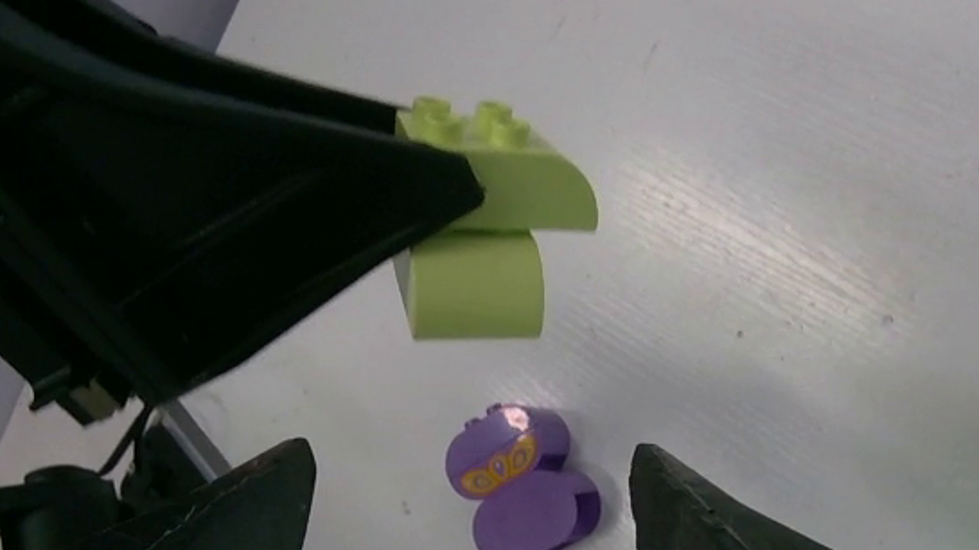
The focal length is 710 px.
If someone said the pale yellow-green lego located at x=534, y=189 is farther from the camera than the purple lego located at x=541, y=507, would they be wrong or right?
Wrong.
Reading the photo as a north-up map, which of the pale yellow-green lego located at x=534, y=189 or the purple lego located at x=541, y=507 would you reach first when walking in from its northern edge?
The pale yellow-green lego.
Someone ordered these by distance from the lens, farthest first: the purple lego located at x=541, y=507, then the pale yellow-green lego located at x=534, y=189. Is that wrong or correct?
Correct.
